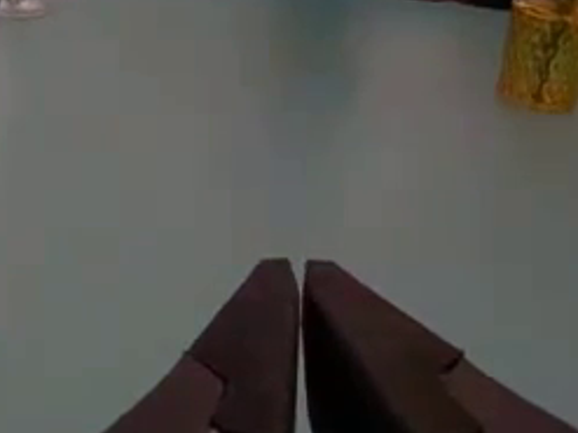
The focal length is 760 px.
Input: Estimate the camera's range to pixel (537, 218). Tell me briefly.
Output: The depth is 43.6 centimetres.
Input: Is pixel (17, 342) less than 60 centimetres out from the lens? Reply YES or NO.
Output: YES
Input: Please tell me the depth of pixel (523, 223) as seen from the camera. Tell me briefly.
Output: Roughly 42.9 centimetres from the viewpoint.
Input: From the camera, how far is pixel (483, 225)? Tell me briefly.
Output: The camera is 42.1 centimetres from pixel (483, 225).
Input: Looking at this photo, what's the depth of pixel (263, 24)? Tell me briefly.
Output: Depth: 64.0 centimetres.
Input: As seen in the photo, which lies farther from the camera: pixel (148, 71) or pixel (422, 396)? Tell me briefly.
Output: It would be pixel (148, 71).
